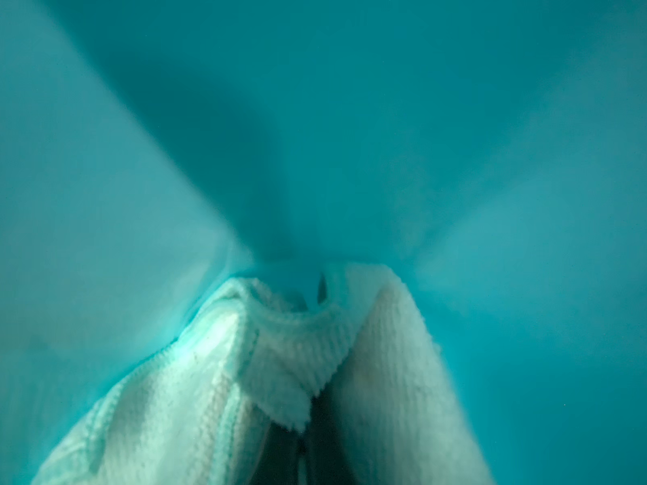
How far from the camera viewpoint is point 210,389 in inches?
3.47

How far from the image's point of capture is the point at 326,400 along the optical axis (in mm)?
83

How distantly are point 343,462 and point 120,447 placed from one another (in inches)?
3.47

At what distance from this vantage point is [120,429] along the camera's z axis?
0.096 m

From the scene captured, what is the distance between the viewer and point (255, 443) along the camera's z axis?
77 mm

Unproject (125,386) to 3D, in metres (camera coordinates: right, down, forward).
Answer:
(-0.080, 0.054, 0.103)

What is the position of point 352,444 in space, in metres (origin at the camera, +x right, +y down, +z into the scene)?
(0.008, 0.056, 0.082)

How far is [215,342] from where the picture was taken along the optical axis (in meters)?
0.097

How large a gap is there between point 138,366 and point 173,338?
17 millimetres

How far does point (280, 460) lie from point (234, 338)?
0.039 meters

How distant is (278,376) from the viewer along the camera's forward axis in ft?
0.271

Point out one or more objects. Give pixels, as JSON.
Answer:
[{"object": "cloth", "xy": [294, 356]}]

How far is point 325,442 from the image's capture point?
66 millimetres

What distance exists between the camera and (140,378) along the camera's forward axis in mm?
105
